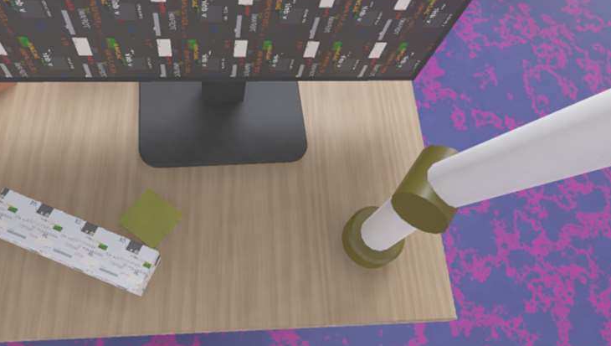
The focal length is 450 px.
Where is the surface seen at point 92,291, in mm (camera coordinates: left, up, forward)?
(236, -130, 494)

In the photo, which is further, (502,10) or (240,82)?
(502,10)

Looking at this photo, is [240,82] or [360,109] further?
[360,109]

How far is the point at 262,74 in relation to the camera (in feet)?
1.795

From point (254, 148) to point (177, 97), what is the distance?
127 mm

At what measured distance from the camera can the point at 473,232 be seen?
160.7 cm

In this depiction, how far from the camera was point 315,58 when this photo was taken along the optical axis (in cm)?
53.1

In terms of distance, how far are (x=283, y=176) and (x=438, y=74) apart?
1.456 meters

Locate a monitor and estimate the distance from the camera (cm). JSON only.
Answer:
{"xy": [209, 40], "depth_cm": 47.6}

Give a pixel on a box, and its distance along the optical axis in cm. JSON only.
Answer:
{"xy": [70, 241], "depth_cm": 47.6}

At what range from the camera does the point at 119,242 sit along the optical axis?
0.485 m

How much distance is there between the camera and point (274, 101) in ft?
2.056

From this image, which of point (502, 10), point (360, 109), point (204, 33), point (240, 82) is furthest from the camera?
point (502, 10)

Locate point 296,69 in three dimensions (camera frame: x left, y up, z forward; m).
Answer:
(0.011, 0.126, 0.547)

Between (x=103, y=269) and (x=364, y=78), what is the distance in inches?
15.17

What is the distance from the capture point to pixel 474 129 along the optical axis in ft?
5.877

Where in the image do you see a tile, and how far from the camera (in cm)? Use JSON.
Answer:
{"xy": [151, 219], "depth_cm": 53.3}

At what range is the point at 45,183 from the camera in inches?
20.84

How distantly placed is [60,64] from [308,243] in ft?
1.145

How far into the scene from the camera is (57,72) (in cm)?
48.8
